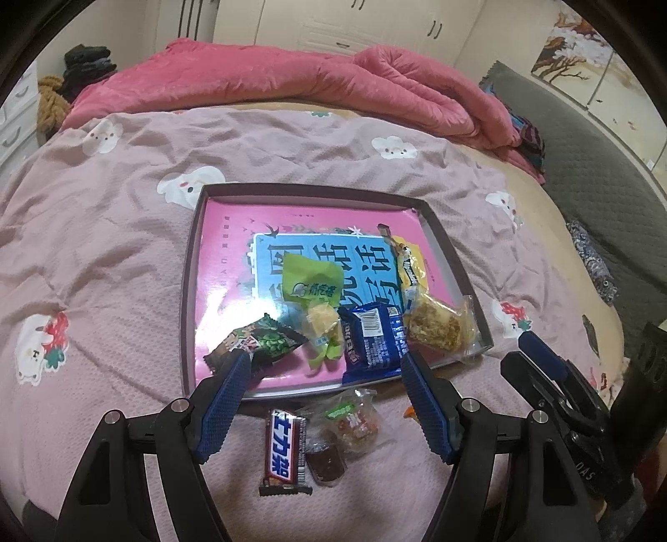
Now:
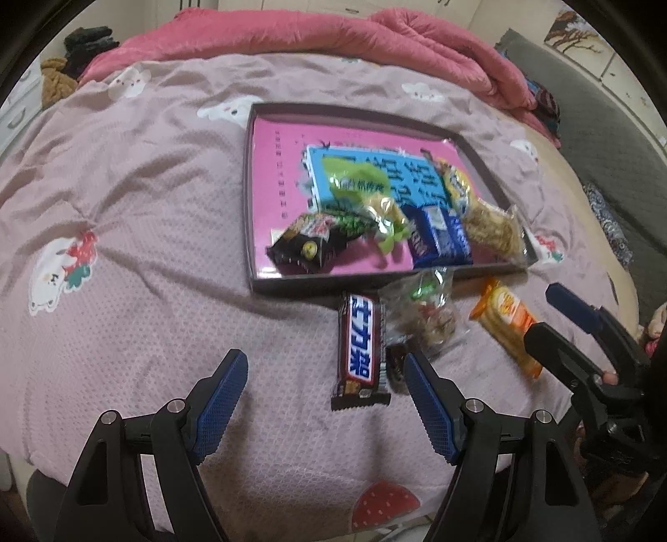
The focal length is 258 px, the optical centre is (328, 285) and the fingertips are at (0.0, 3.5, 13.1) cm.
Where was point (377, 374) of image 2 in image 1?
[296, 475]
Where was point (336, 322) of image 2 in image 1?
[262, 430]
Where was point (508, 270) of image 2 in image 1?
[454, 363]
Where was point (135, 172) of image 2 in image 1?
[95, 262]
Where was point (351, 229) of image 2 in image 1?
[275, 351]
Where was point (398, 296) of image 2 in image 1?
[316, 415]
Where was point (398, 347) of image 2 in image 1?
[316, 455]
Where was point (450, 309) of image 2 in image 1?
[367, 426]
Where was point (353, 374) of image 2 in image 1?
[274, 473]
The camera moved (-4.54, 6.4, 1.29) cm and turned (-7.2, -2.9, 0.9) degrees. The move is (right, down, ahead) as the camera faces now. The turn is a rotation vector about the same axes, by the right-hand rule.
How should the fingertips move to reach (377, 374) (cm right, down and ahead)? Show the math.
Same point in image 1: (296, 475)
Lens distortion: too large to triangulate
Depth by eye ≈ 15.6 cm
Right of the camera ≈ 3.1 cm
Down from the camera ≈ 5.7 cm
Offset = (right, down, depth) - fingertips = (3.1, 5.7, 15.6) - (0.0, 3.5, 13.1) = (3.1, 2.2, 2.5) cm
Is that point where the fingertips would close? no
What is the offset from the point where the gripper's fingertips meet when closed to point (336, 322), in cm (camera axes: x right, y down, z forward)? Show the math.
Same point in image 1: (262, 430)
Lens distortion: too large to triangulate
Depth by eye ≈ 17.4 cm
Right of the camera = (x - centre x) · depth / focal length = (336 - 328) · 17.4 / 258 = 0.5 cm
Down from the camera = (y - centre y) · depth / focal length = (322 - 285) · 17.4 / 258 = 2.5 cm
Offset = (right, down, depth) - fingertips = (0.5, 2.5, 17.4) - (0.0, 3.5, 13.1) = (0.5, -1.0, 4.3) cm
Is that point where the fingertips would close? no
